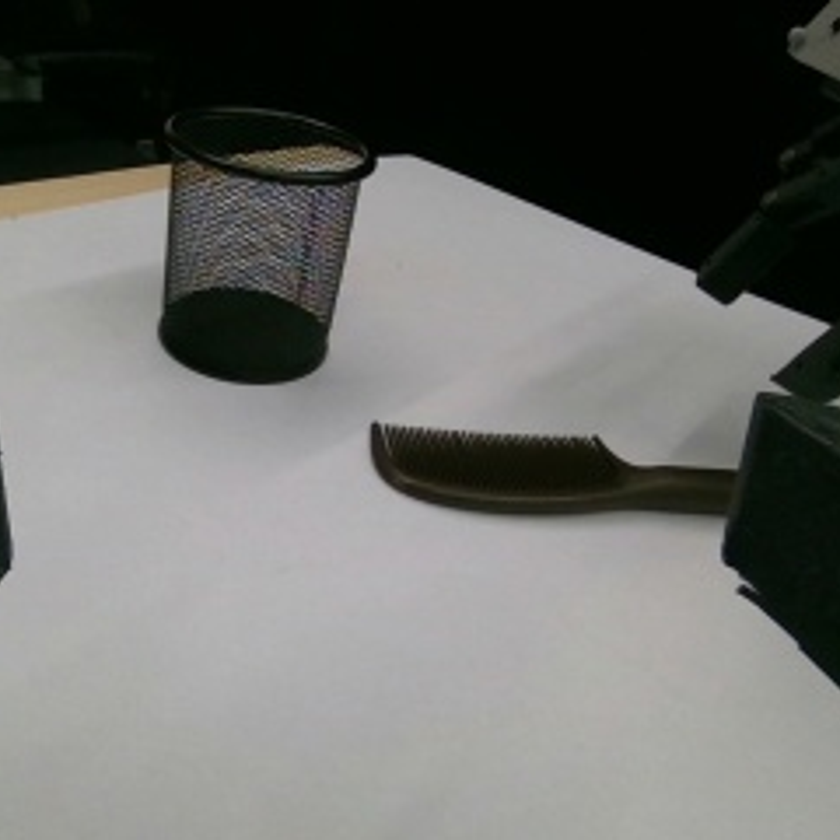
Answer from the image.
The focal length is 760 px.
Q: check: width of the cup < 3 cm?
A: No
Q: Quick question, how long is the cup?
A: 12.9 cm
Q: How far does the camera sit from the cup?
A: 29.4 cm
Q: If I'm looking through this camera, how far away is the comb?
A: 31.6 cm
